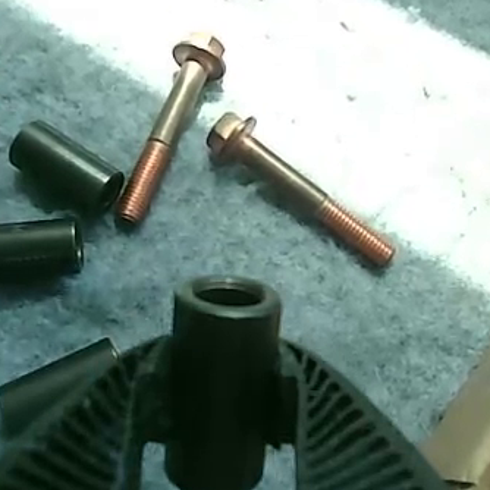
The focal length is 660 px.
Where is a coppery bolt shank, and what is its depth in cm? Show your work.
Position in the image: (231, 140)
Opposite edges: (213, 126), (386, 239)
Apparent size = sqrt((386 - 213)**2 + (239 - 126)**2) = 207 px
Physical size ~ 7.0 cm
Depth = focal length * physical size / apparent size = 660 * 7.0 / 207 = 22.3 cm
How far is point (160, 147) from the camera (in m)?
0.226
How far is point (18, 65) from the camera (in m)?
0.241
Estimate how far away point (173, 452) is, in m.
0.124
